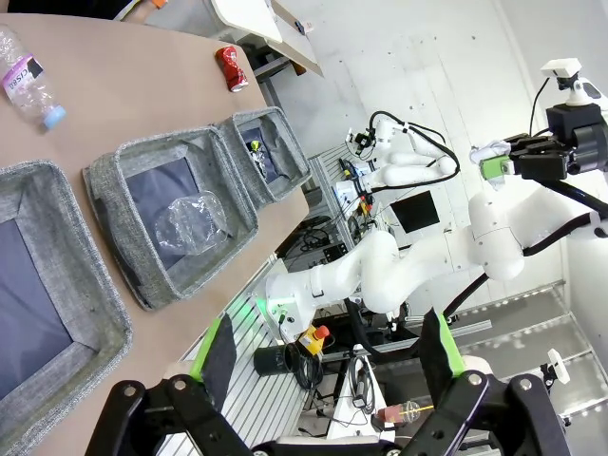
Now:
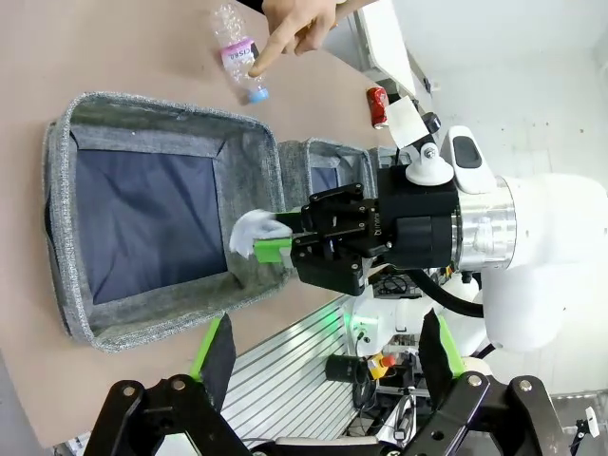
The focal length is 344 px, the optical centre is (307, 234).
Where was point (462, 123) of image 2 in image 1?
[345, 57]
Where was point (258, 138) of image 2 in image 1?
[49, 177]
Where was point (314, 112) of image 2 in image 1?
[144, 102]
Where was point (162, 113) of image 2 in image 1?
out of view
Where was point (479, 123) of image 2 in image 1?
[363, 52]
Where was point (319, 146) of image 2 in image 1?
[145, 146]
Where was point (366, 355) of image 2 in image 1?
[296, 334]
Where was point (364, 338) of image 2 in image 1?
[287, 319]
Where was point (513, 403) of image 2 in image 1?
on the gripper
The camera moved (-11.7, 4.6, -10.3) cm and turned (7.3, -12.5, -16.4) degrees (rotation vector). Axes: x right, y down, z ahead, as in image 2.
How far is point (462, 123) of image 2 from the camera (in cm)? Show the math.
Same point in image 1: (345, 57)
Lens distortion: too large to triangulate
Depth ≈ 320.3 cm
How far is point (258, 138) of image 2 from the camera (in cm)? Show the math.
Same point in image 1: (49, 177)
Lens distortion: too large to triangulate
Depth ≈ 45.2 cm
